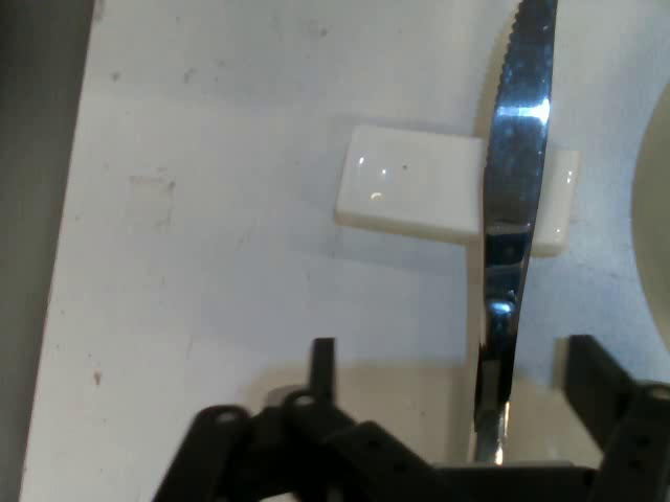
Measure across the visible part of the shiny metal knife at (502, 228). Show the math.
Actual size ≈ 1.4 cm
Endpoints: (484, 226), (532, 232)
Size in pixels = √((532 − 484)² + (232 − 226)²) = 48 px
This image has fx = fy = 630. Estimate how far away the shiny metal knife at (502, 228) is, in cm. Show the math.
Distance = focal length × actual size ÷ size in pixels = 630 × 1.4 ÷ 48 = 18.4 cm
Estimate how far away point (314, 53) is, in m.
0.230
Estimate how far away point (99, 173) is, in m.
0.245
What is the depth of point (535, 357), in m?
0.201
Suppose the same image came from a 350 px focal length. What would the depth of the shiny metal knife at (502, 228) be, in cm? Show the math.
Distance = focal length × actual size ÷ size in pixels = 350 × 1.4 ÷ 48 = 10.2 cm
